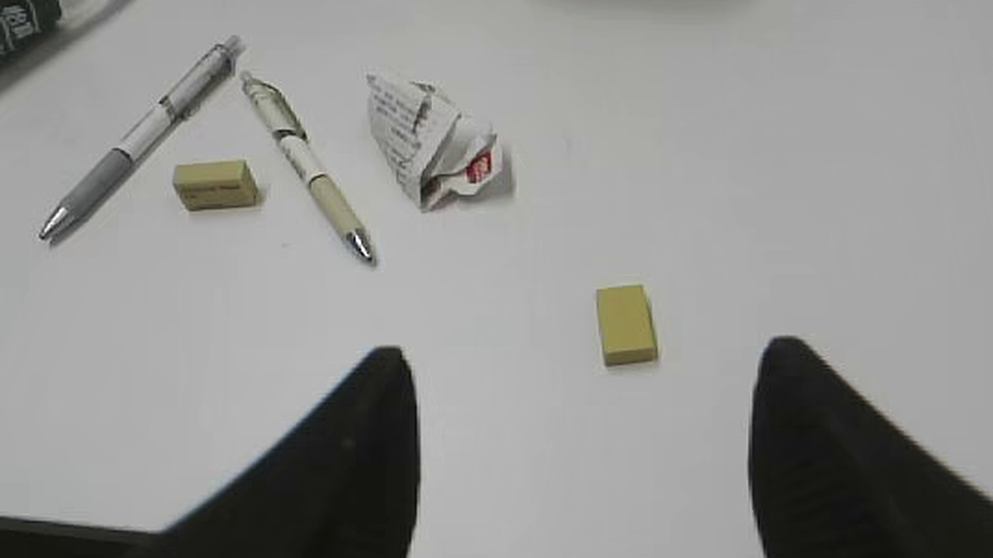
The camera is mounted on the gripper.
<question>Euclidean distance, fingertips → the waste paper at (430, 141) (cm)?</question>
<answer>31.5 cm</answer>
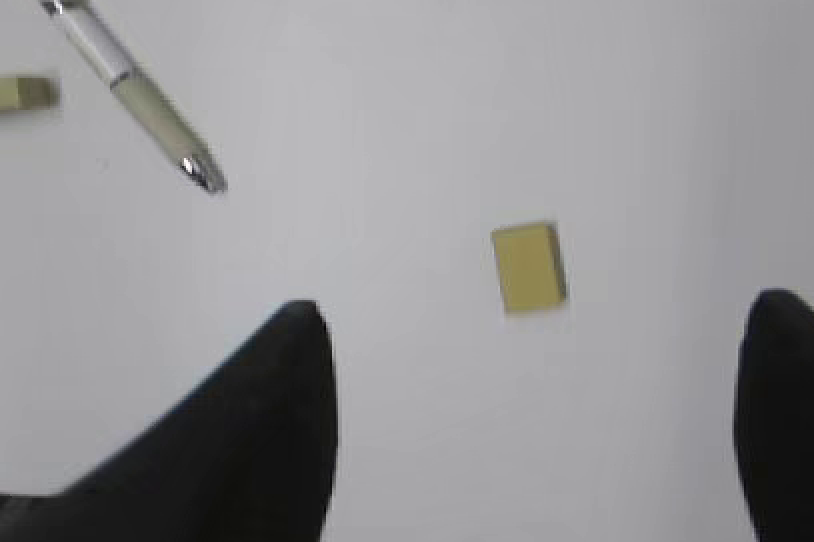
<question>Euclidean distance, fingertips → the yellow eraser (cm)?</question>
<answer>23.9 cm</answer>
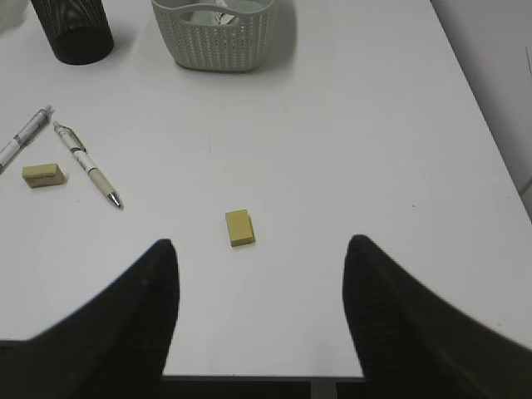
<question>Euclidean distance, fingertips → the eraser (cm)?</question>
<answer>25.6 cm</answer>
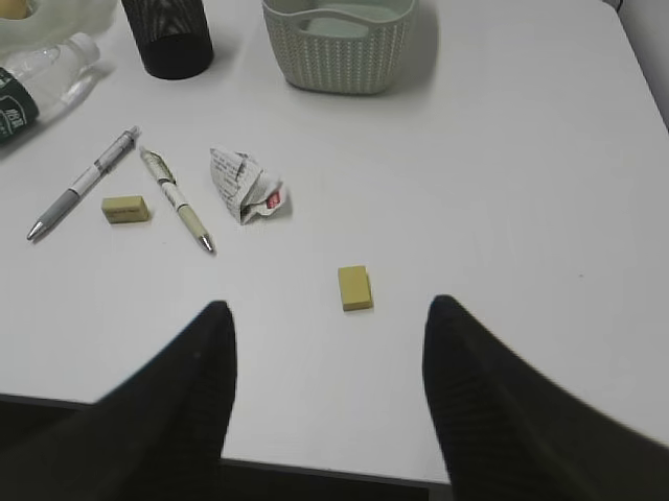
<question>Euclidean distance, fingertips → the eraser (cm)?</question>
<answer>25.9 cm</answer>
